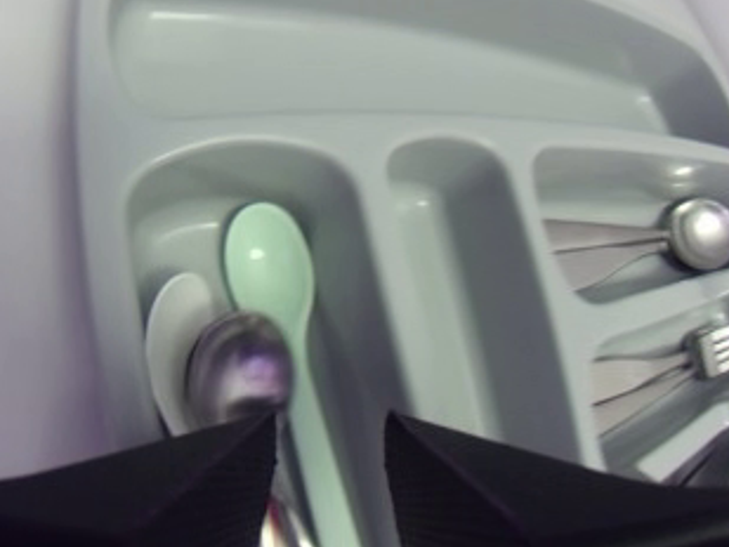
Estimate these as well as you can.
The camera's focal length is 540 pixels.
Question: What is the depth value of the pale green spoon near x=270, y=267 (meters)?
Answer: 0.148 meters

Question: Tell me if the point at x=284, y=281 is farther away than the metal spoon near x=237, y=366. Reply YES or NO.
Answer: YES

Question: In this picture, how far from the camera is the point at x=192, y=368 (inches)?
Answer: 5.0 inches

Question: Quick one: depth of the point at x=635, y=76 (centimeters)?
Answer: 29.9 centimeters

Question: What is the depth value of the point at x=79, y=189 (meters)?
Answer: 0.110 meters

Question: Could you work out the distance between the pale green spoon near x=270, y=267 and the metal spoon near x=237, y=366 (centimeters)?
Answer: 3.3 centimeters

